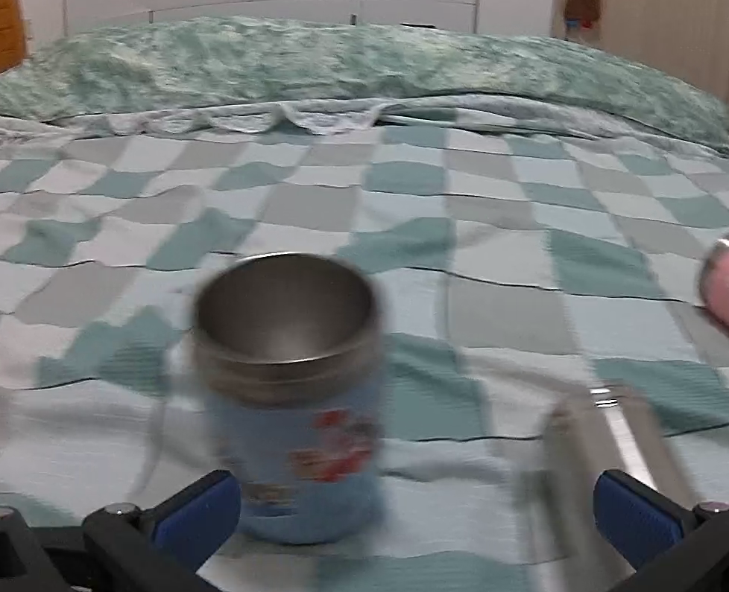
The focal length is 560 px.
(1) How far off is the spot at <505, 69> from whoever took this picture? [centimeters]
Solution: approx. 97.2 centimeters
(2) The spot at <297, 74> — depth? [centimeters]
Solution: approx. 102.3 centimeters
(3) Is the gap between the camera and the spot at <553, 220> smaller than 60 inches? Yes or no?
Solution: yes
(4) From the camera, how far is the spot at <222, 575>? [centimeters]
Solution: approx. 21.9 centimeters
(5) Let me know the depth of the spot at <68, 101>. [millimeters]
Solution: approx. 1008 millimeters
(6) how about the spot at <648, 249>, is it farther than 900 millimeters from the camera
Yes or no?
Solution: no
